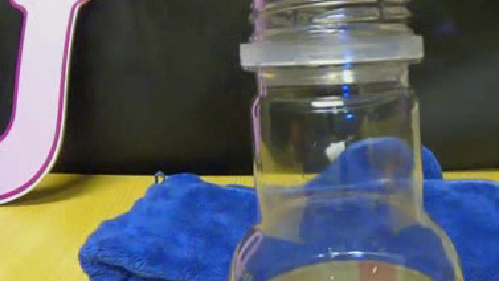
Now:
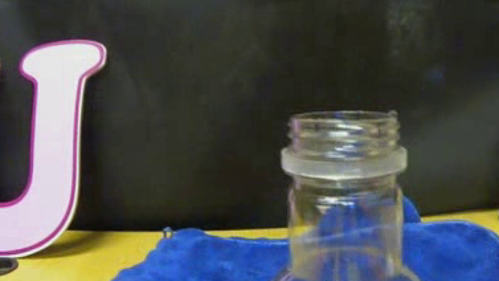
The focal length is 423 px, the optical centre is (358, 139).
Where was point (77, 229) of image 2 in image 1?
[61, 173]
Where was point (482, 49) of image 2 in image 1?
out of view
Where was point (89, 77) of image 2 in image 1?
[83, 5]
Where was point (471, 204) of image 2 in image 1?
[492, 163]
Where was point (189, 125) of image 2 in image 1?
[191, 61]
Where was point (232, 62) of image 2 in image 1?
out of view
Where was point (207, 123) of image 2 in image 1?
[210, 60]
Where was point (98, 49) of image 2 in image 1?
out of view
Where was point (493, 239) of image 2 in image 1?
out of view
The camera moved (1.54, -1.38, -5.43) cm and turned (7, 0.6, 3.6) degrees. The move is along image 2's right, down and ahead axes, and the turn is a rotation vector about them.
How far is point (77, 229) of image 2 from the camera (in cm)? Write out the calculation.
Match in image 1: (61, 173)
Lens distortion: too large to triangulate
Estimated depth ≈ 54.4 cm
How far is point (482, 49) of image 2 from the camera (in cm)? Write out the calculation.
Match in image 1: out of view, so can't triangulate
Estimated depth ≈ 60.7 cm
